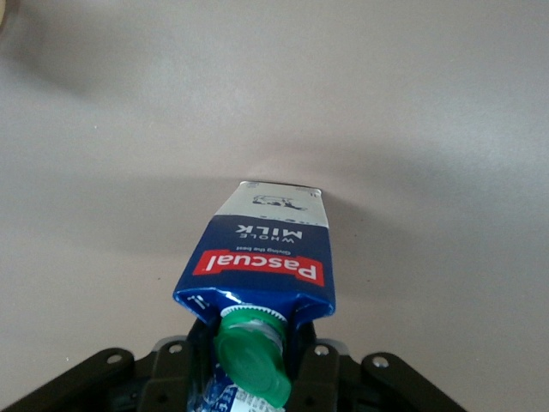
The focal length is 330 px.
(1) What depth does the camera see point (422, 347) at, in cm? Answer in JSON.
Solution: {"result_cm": 36.1}
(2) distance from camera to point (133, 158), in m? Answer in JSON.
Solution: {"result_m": 0.319}
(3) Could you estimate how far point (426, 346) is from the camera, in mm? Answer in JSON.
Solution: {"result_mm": 361}
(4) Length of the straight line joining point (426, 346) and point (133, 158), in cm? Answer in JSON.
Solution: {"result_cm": 36.4}
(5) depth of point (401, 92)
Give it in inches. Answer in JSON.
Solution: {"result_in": 11.6}
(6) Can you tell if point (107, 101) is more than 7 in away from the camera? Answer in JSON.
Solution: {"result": true}
